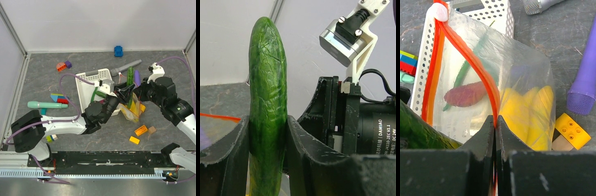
- please estimate depth for the upright cucumber at (267, 73)
Give it in cm. Number only.
= 11.9
- How far are pixel (329, 86) and the upright cucumber at (267, 73) from each other in cm? Number only.
= 6.5
- What depth does the camera see pixel (370, 45) at in cm? Number only.
= 16.8
- From this vantage point, how far off is pixel (392, 146) in cm? Number only.
= 15.3
- Using depth, how far is pixel (376, 9) from pixel (370, 45) in cm? Number only.
= 3.1
- distance camera pixel (376, 9)
Give it in cm. Number only.
= 16.3
- Along the camera's depth axis, how much farther is pixel (306, 100) than pixel (334, 145) in cm? Number only.
= 55.6
